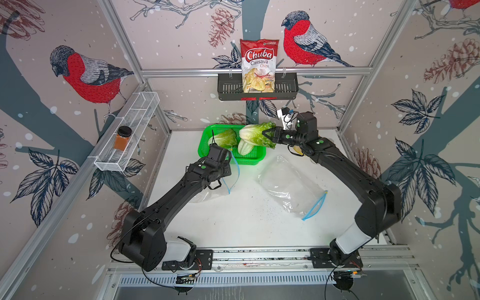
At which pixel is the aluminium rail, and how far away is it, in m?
(223, 259), 0.761 m
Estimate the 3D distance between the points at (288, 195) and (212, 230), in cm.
38.9
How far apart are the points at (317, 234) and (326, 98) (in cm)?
78.4
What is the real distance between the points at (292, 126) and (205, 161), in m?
0.360
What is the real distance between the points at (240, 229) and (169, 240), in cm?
36.4
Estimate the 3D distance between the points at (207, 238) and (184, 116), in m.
0.764
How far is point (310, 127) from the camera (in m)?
0.616
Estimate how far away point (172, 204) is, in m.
0.468
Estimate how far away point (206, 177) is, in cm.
57.2
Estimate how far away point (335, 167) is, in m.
0.543
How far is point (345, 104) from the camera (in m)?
1.170
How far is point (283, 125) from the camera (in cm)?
71.2
